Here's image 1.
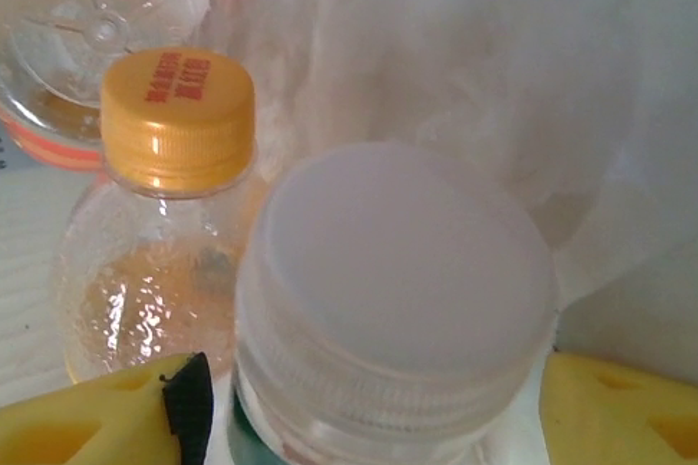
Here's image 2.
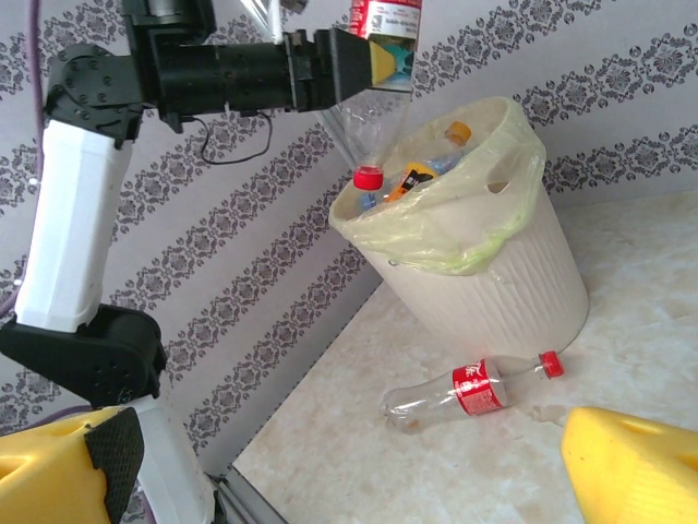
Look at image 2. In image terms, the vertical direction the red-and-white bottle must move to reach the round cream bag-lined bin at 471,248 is up.
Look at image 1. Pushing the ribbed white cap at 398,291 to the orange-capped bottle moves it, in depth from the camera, farther
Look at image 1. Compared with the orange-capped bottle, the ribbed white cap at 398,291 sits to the right in the photo.
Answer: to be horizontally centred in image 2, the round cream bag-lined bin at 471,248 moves left.
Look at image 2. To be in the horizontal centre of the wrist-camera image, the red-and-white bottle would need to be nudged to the left.
